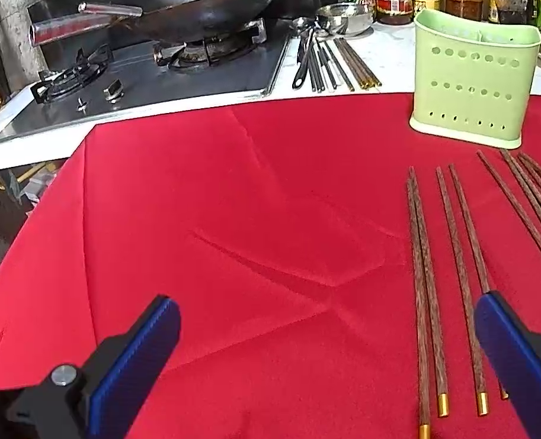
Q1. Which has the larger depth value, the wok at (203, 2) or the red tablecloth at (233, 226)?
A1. The wok.

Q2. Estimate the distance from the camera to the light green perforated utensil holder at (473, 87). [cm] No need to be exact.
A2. 33 cm.

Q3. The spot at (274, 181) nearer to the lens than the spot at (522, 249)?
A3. Nope.

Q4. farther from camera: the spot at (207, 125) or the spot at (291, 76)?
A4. The spot at (291, 76).

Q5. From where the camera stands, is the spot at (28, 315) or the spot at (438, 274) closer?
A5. The spot at (438, 274).

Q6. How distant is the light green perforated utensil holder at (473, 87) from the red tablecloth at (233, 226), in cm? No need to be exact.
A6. 29 cm.

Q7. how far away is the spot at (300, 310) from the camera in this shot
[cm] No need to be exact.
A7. 27 cm.

